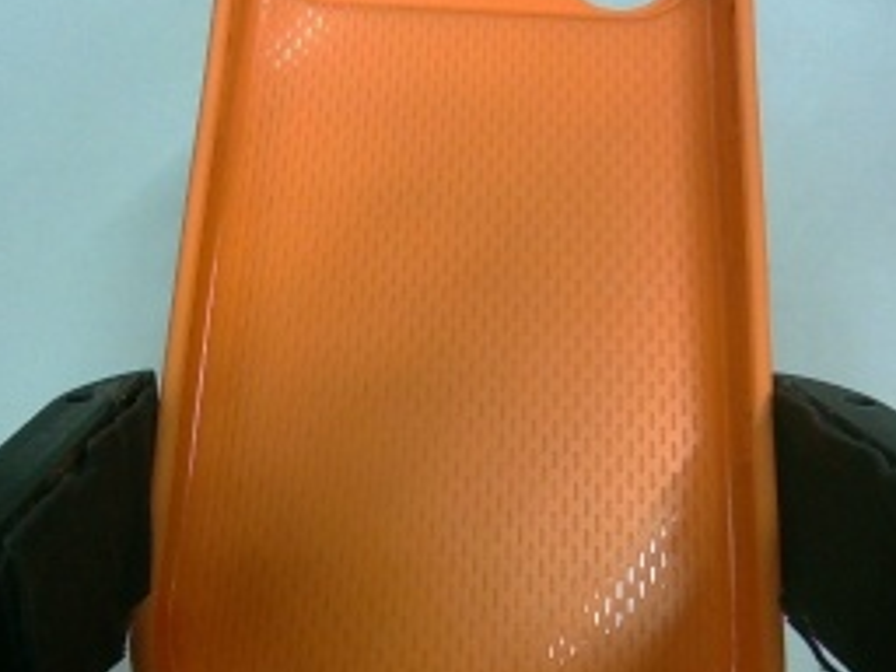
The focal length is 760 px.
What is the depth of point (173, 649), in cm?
8.7
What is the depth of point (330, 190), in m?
0.099
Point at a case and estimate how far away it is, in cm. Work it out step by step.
Location: (467, 362)
Endpoints: (166, 386), (771, 386)
Apparent span = 771 - 166 = 605 px
Physical span ≈ 7.0 cm
Distance from the camera = focal length · physical span / apparent span = 760 · 7.0 / 605 = 8.8 cm
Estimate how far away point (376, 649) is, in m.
0.086
